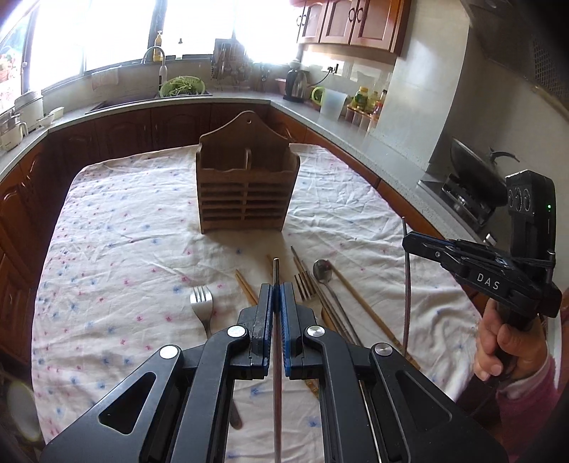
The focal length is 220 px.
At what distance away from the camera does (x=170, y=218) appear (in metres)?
0.36

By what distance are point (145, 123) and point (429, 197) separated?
136.0 cm

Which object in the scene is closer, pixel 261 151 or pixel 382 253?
pixel 261 151

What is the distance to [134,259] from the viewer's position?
0.28 meters

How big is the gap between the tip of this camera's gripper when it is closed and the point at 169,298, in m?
0.19

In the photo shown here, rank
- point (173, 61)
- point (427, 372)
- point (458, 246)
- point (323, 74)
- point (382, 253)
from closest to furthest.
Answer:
point (458, 246) → point (427, 372) → point (382, 253) → point (173, 61) → point (323, 74)

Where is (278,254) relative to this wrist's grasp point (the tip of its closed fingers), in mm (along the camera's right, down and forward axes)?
(8, -2, 216)

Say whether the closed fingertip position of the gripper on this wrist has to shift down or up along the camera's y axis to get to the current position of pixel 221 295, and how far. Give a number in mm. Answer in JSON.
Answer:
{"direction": "down", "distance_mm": 45}

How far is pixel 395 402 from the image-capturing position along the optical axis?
0.129 feet

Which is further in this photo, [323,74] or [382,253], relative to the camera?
[323,74]

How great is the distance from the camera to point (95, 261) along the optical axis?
0.855 feet

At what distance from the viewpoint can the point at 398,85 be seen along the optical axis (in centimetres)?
70.9

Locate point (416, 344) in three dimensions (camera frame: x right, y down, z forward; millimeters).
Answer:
(219, 169, 251)

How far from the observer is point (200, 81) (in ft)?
3.79

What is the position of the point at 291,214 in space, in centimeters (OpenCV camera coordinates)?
(3.6, -3.7, 42.9)

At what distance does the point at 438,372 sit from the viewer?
215mm

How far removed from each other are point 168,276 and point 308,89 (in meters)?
1.65

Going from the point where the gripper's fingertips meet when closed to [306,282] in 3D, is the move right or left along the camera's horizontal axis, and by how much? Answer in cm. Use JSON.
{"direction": "right", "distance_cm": 4.8}

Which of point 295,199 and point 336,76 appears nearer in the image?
point 295,199

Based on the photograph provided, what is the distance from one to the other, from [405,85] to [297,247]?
930 millimetres

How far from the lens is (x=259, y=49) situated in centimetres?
142.5

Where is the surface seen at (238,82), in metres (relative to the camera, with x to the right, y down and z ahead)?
(-0.262, -1.119, 1.329)

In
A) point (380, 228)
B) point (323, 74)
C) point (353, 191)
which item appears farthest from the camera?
point (323, 74)

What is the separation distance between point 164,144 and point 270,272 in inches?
46.30

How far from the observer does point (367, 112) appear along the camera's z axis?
42.14 inches

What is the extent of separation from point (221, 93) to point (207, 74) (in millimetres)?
359

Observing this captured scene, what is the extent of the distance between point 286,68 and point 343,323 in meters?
1.94
